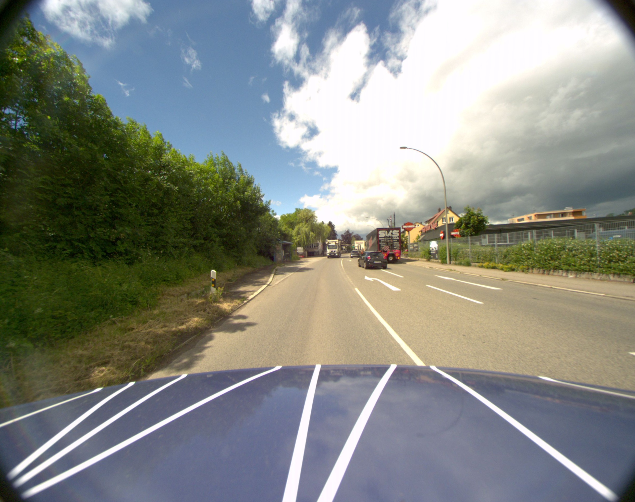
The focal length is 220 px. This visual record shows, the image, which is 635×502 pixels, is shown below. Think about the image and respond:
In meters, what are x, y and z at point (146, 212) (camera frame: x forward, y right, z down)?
(8.80, -6.81, -1.60)

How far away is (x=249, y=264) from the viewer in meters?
20.9

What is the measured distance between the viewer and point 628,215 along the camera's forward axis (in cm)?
3170

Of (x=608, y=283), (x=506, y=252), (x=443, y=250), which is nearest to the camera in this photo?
(x=608, y=283)

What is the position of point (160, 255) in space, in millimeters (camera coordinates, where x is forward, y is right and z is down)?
(9720, -6908, 104)

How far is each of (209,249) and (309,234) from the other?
1890 inches

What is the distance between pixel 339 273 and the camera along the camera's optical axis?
1547cm

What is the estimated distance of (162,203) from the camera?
9525mm

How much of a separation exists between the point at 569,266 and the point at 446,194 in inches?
417

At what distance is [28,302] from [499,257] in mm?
18611

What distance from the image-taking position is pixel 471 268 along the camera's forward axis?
1575 cm

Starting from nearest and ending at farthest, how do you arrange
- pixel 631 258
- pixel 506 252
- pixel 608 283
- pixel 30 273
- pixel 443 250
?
pixel 30 273, pixel 631 258, pixel 608 283, pixel 506 252, pixel 443 250

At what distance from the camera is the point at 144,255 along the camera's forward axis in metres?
8.31

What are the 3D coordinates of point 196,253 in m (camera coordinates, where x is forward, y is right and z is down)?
(13.04, -7.14, 0.00)

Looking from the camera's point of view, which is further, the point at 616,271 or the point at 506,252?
the point at 506,252

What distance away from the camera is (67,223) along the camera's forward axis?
5.80 m

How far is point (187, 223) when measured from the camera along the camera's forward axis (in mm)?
10519

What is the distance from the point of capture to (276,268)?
21506 millimetres

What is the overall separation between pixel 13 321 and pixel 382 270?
16520 millimetres

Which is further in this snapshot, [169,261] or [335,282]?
[335,282]

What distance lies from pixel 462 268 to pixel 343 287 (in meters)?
10.8

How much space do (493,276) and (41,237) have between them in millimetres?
17181

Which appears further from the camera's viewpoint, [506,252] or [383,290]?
[506,252]
